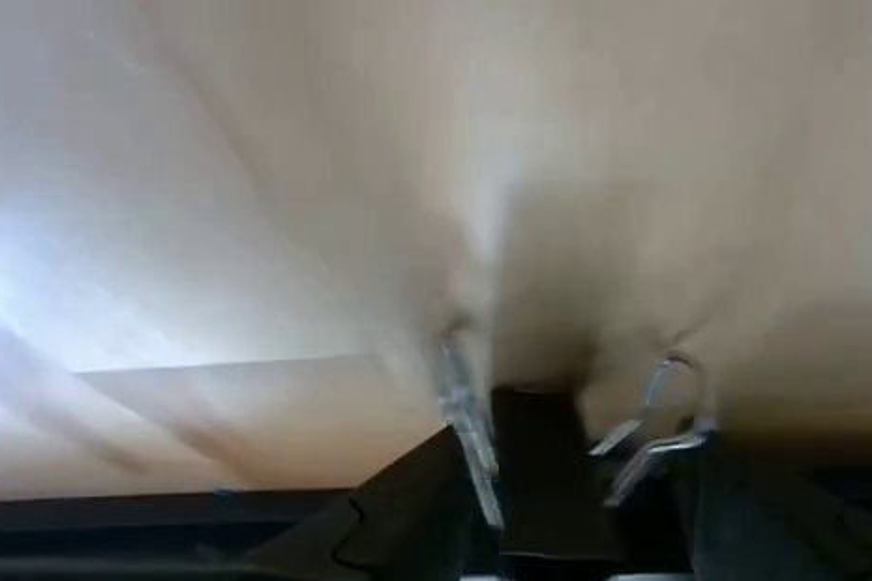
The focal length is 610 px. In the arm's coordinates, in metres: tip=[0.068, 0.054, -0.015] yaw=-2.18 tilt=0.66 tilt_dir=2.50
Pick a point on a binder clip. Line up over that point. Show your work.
Binder clip: at (552, 491)
Going straight down, the gripper lands at: (575, 450)
Offset right in the image ≈ -0.005 m
Offset up in the image ≈ 0.023 m (measured in the arm's xy plane; from this camera angle, the point appears below the landing spot)
Image right, in the arm's axes = (cos(yaw), sin(yaw)) = (cos(-2.18), sin(-2.18)) = (-0.572, -0.820)
Image up, in the arm's axes = (-sin(yaw), cos(yaw)) = (0.820, -0.572)
Move = offset right × image right + offset up × image up = -0.005 × (-0.572, -0.820) + 0.023 × (0.820, -0.572) = (0.022, -0.009) m
Goal = tip + move = (0.068, 0.054) + (0.022, -0.009) = (0.090, 0.045) m
Length of the move = √(0.022² + (-0.009)²) = 0.024 m
Lined up already (within 0.02 m)? 0.024 ≥ 0.02, so no
